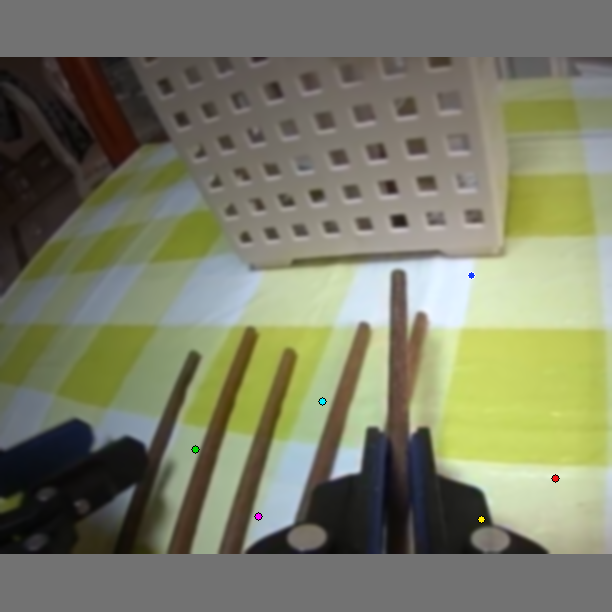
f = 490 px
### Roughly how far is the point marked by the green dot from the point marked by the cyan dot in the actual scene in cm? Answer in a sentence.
distance from the point marked by the green dot to the point marked by the cyan dot is roughly 5.8 cm

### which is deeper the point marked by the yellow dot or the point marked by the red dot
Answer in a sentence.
When the point marked by the yellow dot and the point marked by the red dot are compared by camera distance, the farther is the point marked by the red dot.

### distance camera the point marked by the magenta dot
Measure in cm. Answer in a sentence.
The distance between the lens and the point marked by the magenta dot is 15.8 cm.

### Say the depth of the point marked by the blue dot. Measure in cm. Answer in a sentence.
The z-distance from the camera to the point marked by the blue dot is 20.3 cm.

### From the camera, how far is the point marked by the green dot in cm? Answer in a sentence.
The estimated depth of the point marked by the green dot from the camera is 19.3 cm.

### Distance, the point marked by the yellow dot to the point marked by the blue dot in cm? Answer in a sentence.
Taking depth into account, the point marked by the yellow dot and the point marked by the blue dot are 14.0 cm apart.

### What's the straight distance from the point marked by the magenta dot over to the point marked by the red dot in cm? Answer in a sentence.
The distance from the point marked by the magenta dot to the point marked by the red dot is 10.0 cm.

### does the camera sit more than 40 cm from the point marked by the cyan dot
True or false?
false

